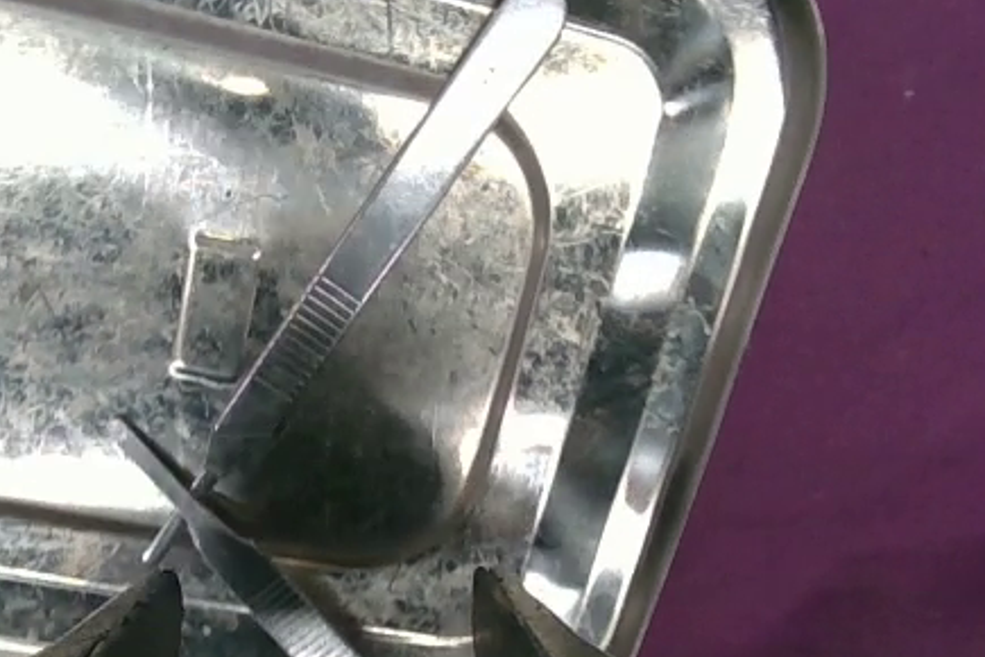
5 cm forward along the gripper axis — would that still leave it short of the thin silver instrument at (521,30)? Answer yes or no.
Yes.
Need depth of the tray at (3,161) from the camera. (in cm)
About 14.8 cm.
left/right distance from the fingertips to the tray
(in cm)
Left by 5.5 cm.
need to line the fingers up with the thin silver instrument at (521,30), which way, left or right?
Right.
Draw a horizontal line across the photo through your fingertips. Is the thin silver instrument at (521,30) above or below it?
Above.
